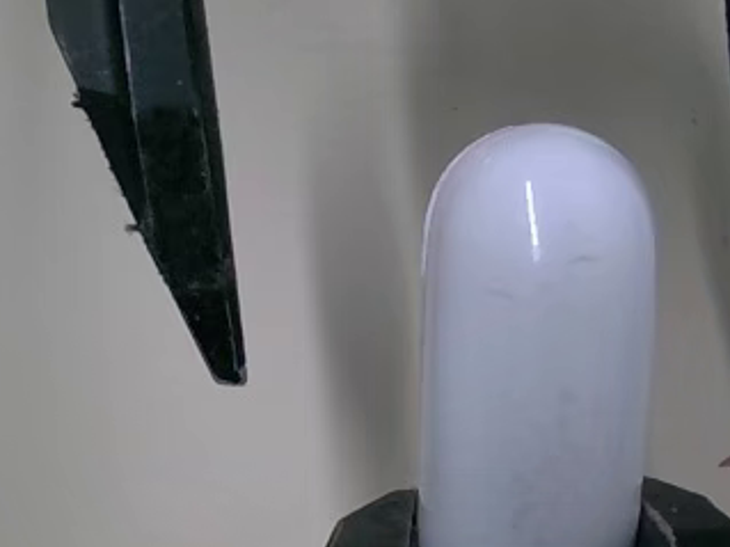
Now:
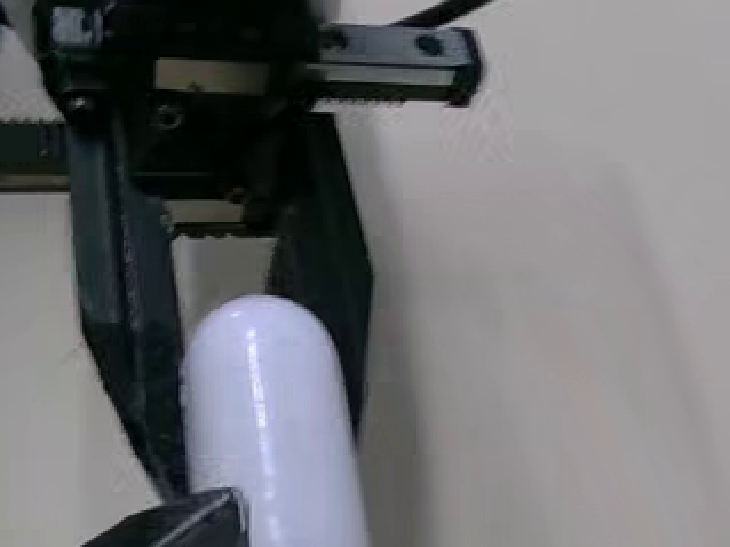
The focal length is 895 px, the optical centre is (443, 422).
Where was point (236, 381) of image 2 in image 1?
moved
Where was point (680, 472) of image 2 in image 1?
out of view
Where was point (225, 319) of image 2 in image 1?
moved
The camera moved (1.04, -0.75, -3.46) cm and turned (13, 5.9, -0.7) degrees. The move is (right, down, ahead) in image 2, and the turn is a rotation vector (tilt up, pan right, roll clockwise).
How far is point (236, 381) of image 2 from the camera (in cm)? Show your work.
Match in image 1: it moved, so can't triangulate
Depth by eye ~ 11.6 cm
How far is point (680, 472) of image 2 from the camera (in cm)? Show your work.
Match in image 1: out of view, so can't triangulate
Depth by eye ~ 23.7 cm
